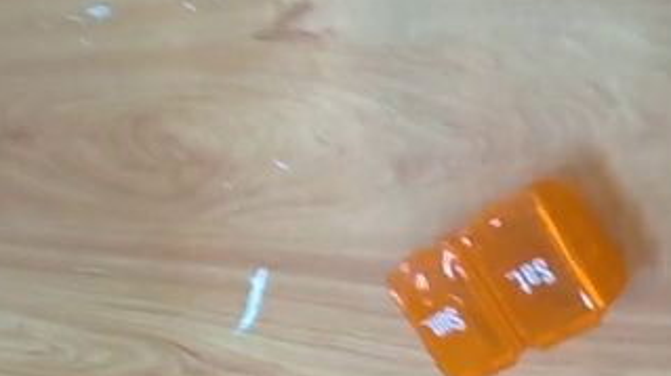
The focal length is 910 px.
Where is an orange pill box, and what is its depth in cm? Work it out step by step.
Pixel: (510, 286)
Endpoints: (421, 342), (602, 227)
Apparent span = √((602 - 421)² + (342 - 227)²) = 214 px
Real span ≈ 6.0 cm
Depth = focal length × real span / apparent span = 910 × 6.0 / 214 = 25.5 cm
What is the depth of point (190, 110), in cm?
29.1
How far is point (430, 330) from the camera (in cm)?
25.6
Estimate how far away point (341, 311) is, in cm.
30.0
